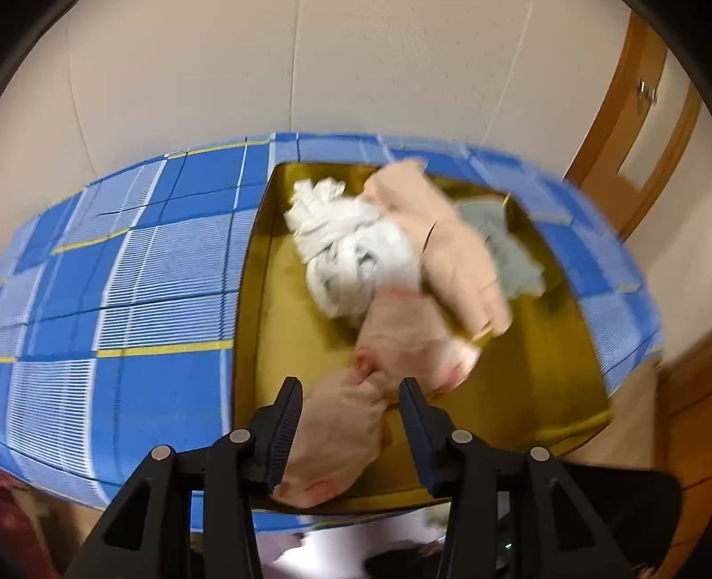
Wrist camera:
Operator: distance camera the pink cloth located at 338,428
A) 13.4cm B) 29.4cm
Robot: A)
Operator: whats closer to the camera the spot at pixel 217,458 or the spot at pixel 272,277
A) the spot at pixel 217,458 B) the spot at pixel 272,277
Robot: A)
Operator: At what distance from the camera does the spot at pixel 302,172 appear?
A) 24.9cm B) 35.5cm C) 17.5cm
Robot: A)
